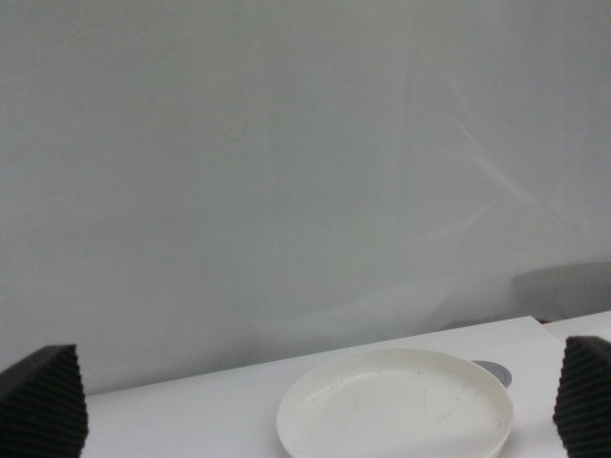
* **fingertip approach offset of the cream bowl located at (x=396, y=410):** 307 mm.
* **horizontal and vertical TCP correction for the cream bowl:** 75 mm right and 238 mm down.
